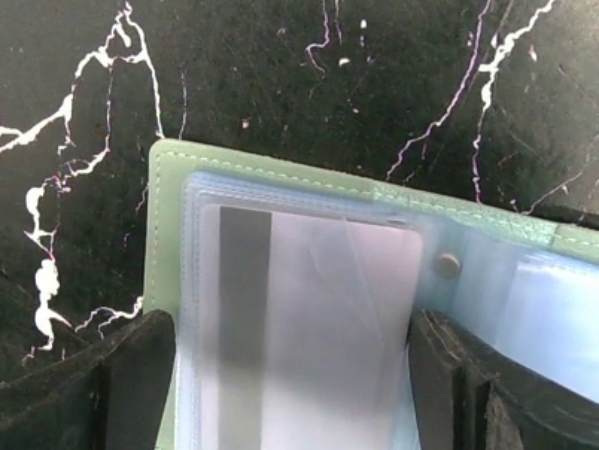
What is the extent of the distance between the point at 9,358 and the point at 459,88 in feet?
0.569

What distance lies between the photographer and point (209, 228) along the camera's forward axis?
15.0cm

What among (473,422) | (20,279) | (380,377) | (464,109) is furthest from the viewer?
(20,279)

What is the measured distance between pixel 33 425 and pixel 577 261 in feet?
0.375

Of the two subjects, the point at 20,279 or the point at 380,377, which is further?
the point at 20,279

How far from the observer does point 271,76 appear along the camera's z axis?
5.60 inches

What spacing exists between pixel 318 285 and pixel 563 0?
0.083m

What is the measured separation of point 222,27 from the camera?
0.142 m

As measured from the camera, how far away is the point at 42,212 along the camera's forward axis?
0.583 ft

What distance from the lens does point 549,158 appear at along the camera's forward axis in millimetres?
129

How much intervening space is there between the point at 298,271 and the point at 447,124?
5.0 centimetres

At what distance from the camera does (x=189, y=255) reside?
0.514 ft

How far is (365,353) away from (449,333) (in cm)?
3.7

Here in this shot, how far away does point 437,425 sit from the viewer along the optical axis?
0.115 meters

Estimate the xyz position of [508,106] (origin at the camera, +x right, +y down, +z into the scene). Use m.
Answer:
(0.046, -0.026, 0.128)

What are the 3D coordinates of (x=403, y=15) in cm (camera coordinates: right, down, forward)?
(2.3, -4.6, 12.9)

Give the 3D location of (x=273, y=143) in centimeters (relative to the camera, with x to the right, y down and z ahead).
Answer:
(-0.6, -2.0, 14.8)

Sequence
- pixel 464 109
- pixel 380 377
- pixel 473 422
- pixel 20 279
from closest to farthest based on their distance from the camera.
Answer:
1. pixel 473 422
2. pixel 464 109
3. pixel 380 377
4. pixel 20 279

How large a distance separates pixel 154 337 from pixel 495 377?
0.245 feet

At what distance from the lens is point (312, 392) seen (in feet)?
0.519

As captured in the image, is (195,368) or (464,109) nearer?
(464,109)

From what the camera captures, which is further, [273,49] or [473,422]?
[273,49]

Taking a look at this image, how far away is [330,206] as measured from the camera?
5.59 inches
